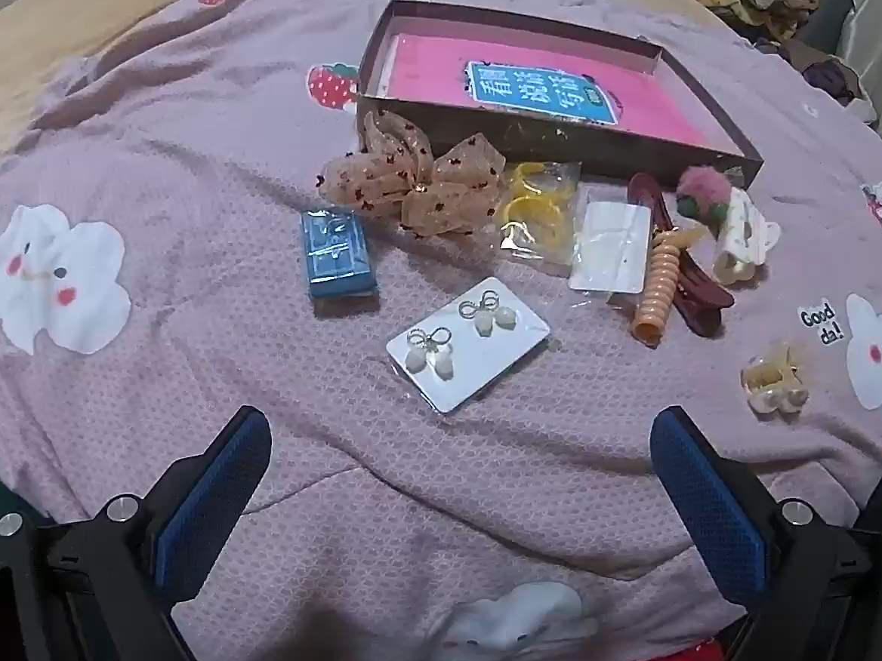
> With the blue card seen at (535,89) as the fixed target, is the earring card seen at (480,358) moved down or up in the image?
up
> Does sliding the blue card seen at (535,89) across to the earring card seen at (480,358) bring it closer to the camera or take it farther from the camera?
closer
> Is the earring card seen at (480,358) too wide to go between the gripper's fingers at their full opening of 7.3cm? (yes/no)
no
